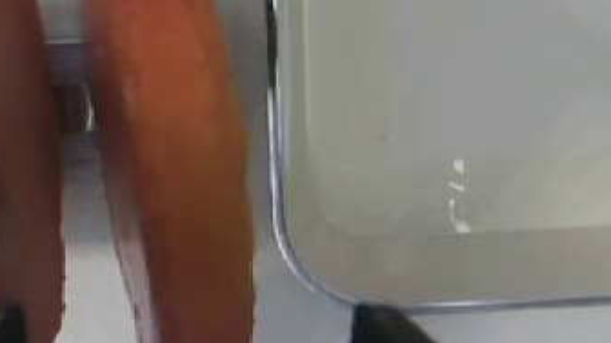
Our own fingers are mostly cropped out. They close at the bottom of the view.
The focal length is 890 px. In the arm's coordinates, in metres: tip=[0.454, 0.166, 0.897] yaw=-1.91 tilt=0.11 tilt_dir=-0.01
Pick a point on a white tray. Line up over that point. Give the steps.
White tray: pixel (453, 11)
Spot straight below the gripper: (191, 272)
Offset right in the image ≈ 0.064 m
Offset up in the image ≈ 0.030 m
Image right, in the arm's axes = (cos(yaw), sin(yaw)) = (cos(-1.91), sin(-1.91)) = (-0.333, -0.943)
Image up, in the arm's axes = (-sin(yaw), cos(yaw)) = (0.943, -0.333)
Move = offset right · image right + offset up · image up = 0.064 · (-0.333, -0.943) + 0.030 · (0.943, -0.333) = (0.007, -0.070) m
Target = tip + move = (0.454, 0.166) + (0.007, -0.070) = (0.461, 0.096) m
Length of the move = √(0.007² + (-0.070)²) = 0.070 m
Lined up to begin with (within 0.02 m)? 0.070 ≥ 0.02, so no
